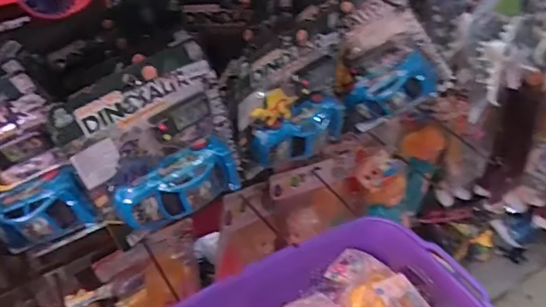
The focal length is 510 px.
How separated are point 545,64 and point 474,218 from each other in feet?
2.356

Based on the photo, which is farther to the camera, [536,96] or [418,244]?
[536,96]

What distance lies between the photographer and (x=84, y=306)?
4.390 ft

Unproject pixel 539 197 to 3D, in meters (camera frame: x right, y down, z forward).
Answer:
(0.734, 0.121, 1.399)

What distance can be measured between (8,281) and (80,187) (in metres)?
0.443

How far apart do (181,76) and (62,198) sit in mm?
198

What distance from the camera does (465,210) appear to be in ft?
5.141

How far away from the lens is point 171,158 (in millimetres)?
630

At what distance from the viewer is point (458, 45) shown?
0.842 metres

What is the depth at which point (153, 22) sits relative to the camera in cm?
68.3

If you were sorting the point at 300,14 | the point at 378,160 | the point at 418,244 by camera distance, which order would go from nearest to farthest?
the point at 418,244 < the point at 300,14 < the point at 378,160

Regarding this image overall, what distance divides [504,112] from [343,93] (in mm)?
746

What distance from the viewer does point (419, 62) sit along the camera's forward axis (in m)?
0.759

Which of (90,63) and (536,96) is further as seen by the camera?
(536,96)

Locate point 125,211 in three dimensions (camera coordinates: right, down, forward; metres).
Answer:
(-0.179, 0.070, 0.616)

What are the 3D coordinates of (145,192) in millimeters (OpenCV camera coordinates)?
(-153, 46, 605)

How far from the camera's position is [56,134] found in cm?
55.3

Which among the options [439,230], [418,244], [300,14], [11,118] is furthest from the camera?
[439,230]

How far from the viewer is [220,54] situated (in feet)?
2.496

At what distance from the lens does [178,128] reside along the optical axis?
0.607 metres

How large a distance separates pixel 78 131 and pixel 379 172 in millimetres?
632

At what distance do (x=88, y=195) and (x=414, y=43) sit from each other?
51.8 centimetres

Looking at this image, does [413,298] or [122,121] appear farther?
[413,298]
